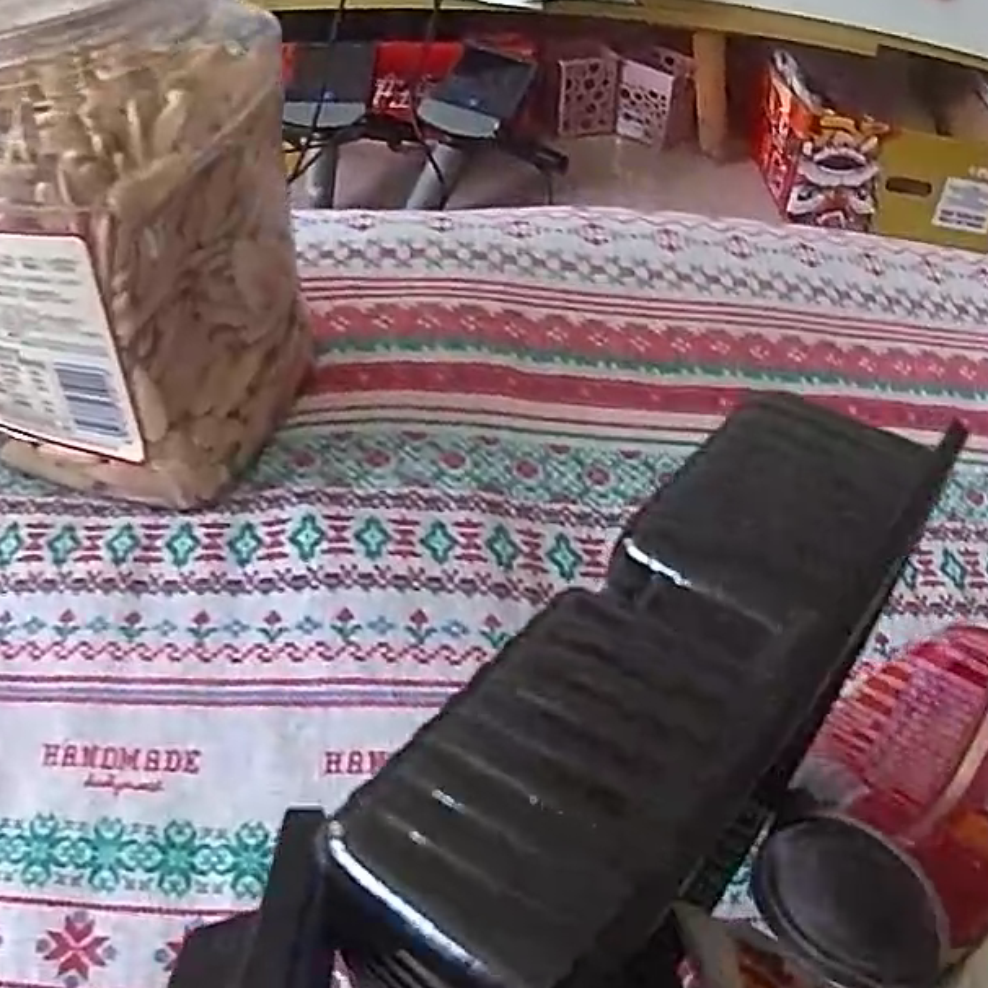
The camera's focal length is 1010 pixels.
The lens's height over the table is 0.212 metres.
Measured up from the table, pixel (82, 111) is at 0.116 metres.
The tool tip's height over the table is 0.087 metres.
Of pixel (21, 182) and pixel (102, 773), pixel (102, 773) is lower.
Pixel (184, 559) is 0.000 metres above the table.
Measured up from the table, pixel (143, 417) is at 0.035 metres.
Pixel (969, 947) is 0.041 metres above the table.
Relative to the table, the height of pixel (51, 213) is 0.099 metres.
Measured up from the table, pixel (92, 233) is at 0.093 metres.
